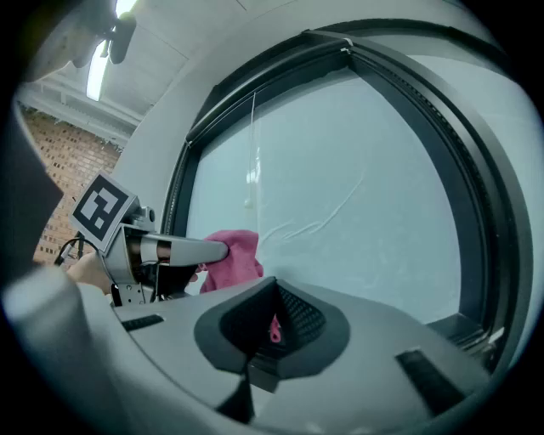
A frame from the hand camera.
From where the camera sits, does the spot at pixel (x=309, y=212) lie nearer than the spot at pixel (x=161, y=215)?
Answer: Yes.
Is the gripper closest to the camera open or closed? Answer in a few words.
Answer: It looks closed, or nearly so.
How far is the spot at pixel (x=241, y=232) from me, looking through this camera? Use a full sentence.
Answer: From the lens, the spot at pixel (x=241, y=232) is about 0.190 metres away.
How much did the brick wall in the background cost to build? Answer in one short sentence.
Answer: The photo can't show what the wall cost to build.
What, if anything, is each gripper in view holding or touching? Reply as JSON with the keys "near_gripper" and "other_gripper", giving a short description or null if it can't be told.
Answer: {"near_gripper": null, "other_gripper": "pink cloth"}
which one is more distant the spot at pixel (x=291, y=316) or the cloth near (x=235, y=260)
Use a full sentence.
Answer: Looking at the spot at pixel (x=291, y=316) and the cloth near (x=235, y=260), the one further back is the cloth near (x=235, y=260).
